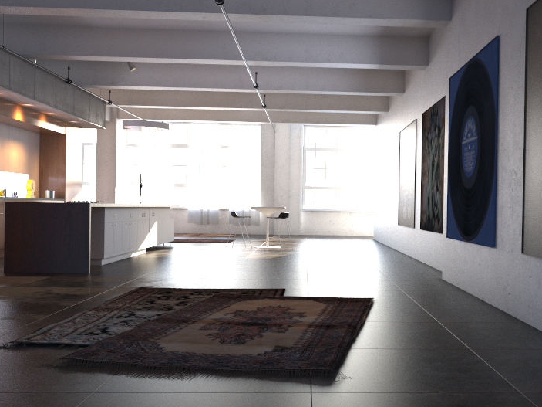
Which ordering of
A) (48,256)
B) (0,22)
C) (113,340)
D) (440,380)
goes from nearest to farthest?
1. (440,380)
2. (113,340)
3. (48,256)
4. (0,22)

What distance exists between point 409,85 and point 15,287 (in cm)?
901

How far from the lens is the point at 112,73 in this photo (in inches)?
592

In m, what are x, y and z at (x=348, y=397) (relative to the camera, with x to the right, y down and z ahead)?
(0.39, 0.98, 3.42)

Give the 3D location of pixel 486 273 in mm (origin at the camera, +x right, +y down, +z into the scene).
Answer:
(2238, 729, 6894)

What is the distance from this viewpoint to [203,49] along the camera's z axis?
39.4 feet

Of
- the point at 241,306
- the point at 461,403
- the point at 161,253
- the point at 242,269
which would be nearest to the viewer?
the point at 461,403

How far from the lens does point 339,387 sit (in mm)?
3612

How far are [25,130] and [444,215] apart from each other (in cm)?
933

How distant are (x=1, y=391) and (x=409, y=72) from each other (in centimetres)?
1179

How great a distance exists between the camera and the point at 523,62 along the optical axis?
5.82 meters

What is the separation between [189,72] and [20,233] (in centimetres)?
632

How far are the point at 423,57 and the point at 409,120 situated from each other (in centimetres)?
233

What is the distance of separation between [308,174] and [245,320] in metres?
18.2

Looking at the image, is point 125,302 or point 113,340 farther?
point 125,302

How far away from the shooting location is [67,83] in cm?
1395

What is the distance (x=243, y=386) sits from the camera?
3651mm

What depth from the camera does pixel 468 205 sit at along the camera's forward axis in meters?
7.72

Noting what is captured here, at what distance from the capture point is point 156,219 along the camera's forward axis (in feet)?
47.8

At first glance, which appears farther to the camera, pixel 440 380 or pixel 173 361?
pixel 173 361

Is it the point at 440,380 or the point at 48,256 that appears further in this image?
the point at 48,256

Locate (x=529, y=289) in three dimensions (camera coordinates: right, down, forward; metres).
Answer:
(2.17, 0.72, 5.55)

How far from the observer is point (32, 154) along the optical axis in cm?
1501
